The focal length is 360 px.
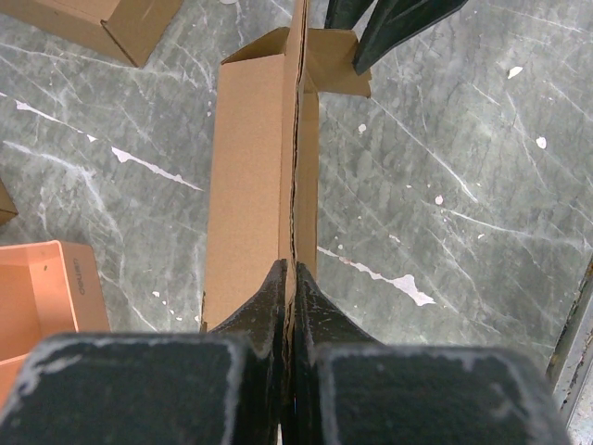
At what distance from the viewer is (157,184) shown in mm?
338

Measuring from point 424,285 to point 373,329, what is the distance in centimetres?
5.8

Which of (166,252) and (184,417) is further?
(166,252)

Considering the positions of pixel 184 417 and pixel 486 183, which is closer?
pixel 184 417

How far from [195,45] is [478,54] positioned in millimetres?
273

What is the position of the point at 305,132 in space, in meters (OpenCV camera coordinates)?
(0.009, -0.081, 0.316)

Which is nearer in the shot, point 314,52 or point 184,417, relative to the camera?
point 184,417

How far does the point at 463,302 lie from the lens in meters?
0.30

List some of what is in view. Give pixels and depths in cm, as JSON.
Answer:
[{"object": "box", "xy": [250, 167], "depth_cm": 23.5}]

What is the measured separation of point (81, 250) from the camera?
314mm

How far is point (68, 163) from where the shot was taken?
1.136 feet

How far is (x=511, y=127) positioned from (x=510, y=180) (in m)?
0.05

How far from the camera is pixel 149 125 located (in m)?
0.35

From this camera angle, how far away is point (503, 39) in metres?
0.34

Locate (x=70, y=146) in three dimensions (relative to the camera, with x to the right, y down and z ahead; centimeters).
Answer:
(-21.8, -7.7, 34.9)

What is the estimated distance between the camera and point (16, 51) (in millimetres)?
369

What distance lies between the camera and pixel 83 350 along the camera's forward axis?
0.103 ft

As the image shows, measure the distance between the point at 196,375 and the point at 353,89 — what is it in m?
0.33
